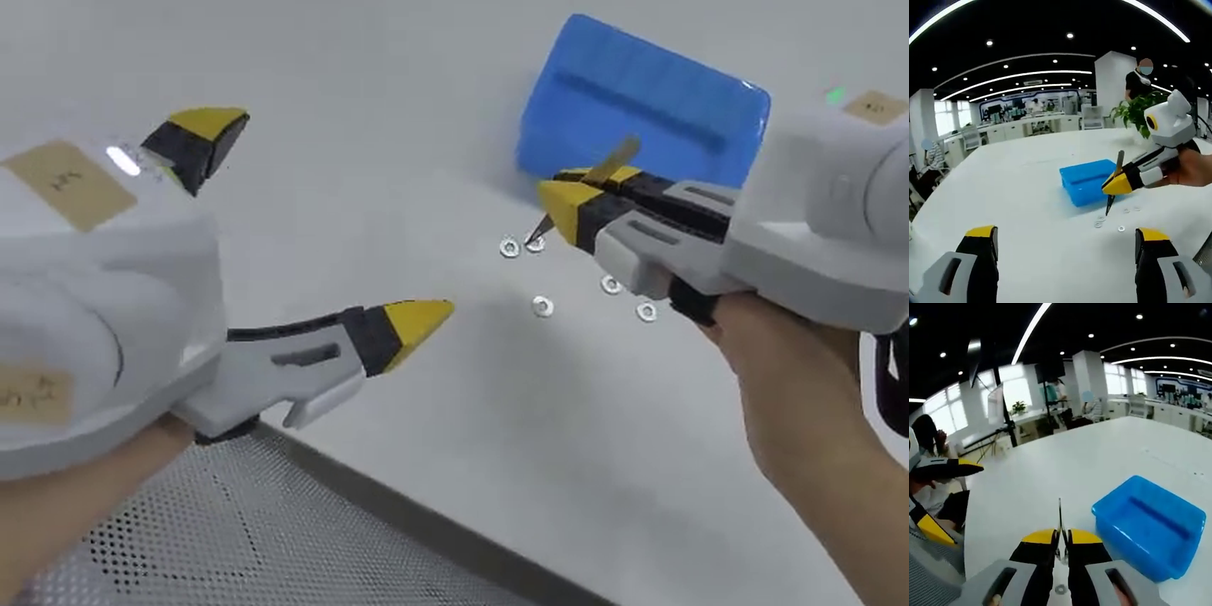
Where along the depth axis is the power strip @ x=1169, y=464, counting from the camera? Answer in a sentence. That's 309 millimetres.
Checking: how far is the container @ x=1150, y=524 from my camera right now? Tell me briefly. 167 millimetres or so.
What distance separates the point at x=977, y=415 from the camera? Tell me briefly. Estimated at 3508 millimetres.
